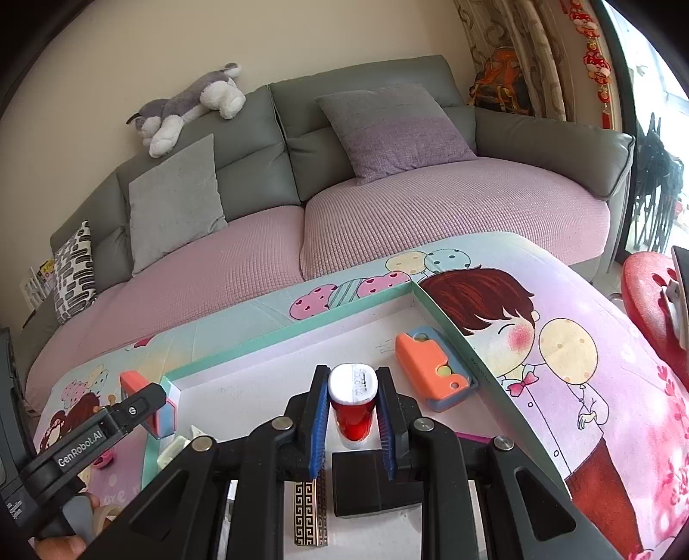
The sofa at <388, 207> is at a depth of 48.6 centimeters.
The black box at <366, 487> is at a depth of 12.0 centimeters.
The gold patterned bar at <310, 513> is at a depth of 12.0 centimeters.
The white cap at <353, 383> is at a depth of 10.1 centimeters.
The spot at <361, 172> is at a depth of 67.8 centimeters.
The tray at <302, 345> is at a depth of 25.4 centimeters.
